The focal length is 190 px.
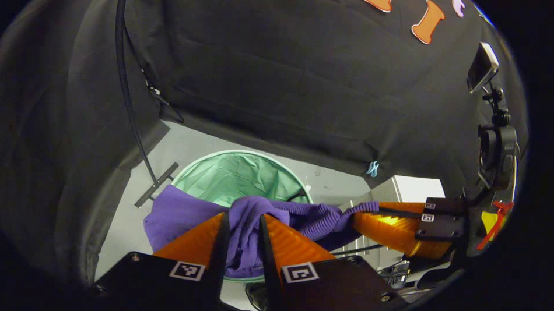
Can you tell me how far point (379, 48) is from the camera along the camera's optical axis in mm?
537

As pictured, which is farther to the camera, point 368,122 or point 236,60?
point 368,122

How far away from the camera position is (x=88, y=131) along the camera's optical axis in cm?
45.5

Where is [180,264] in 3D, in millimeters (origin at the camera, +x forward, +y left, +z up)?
(64, 41, -59)

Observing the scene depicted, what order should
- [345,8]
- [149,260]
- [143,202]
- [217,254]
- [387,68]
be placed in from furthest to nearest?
[143,202] → [387,68] → [345,8] → [217,254] → [149,260]

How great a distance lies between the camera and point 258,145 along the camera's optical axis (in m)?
1.130

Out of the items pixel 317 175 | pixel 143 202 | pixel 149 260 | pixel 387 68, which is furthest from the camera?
pixel 317 175

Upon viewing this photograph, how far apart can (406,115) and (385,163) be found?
15.88 inches

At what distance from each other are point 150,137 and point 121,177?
339mm

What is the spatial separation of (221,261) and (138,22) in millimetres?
975

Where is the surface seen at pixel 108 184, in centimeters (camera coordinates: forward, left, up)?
(65.9, 85.3, -21.1)

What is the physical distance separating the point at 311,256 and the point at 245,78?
80.0cm

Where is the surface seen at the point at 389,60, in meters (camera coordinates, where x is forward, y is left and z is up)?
(0.564, -0.484, 0.409)

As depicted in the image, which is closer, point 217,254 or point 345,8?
point 217,254

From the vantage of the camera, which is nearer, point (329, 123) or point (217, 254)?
point (217, 254)

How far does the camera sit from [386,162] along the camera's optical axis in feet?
3.330

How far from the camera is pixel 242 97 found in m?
0.837

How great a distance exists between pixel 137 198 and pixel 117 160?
26.0cm

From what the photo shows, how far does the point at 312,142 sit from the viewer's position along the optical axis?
1.098 metres

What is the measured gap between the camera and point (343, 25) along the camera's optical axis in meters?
0.502

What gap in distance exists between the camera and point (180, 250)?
80 mm

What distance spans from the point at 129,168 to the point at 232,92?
0.744 metres

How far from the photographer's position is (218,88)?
2.594 feet
